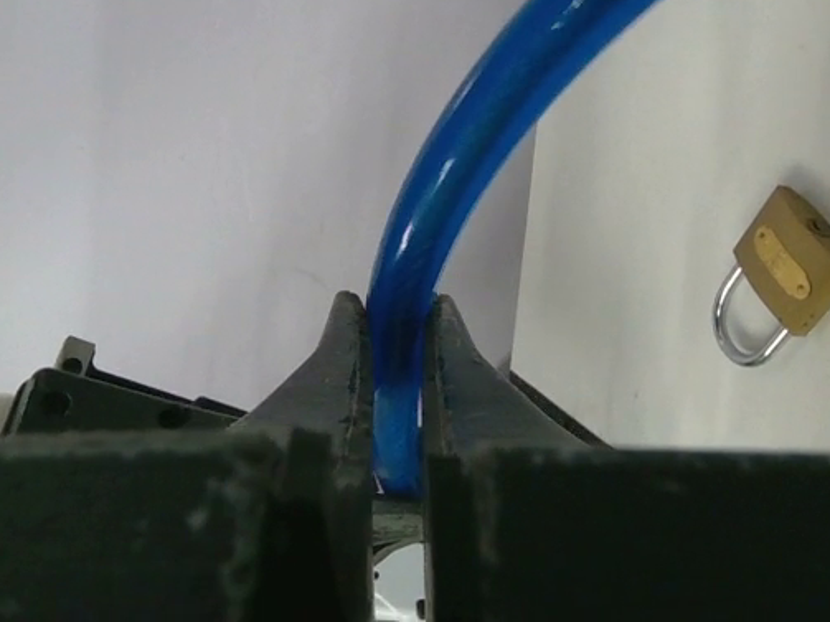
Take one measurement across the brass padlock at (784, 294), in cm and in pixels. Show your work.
Physical size ≈ 6.1 cm
Opposite edges: (734, 250), (816, 322)
Apparent size = √((816 - 734)² + (322 - 250)²) = 109 px
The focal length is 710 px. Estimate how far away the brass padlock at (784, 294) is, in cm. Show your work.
Depth = focal length · physical size / apparent size = 710 · 6.1 / 109 = 39.7 cm
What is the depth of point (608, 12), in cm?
9.2
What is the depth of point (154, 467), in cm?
3.4
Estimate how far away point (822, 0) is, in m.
0.38
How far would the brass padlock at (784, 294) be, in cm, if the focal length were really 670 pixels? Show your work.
Depth = focal length · physical size / apparent size = 670 · 6.1 / 109 = 37.5 cm
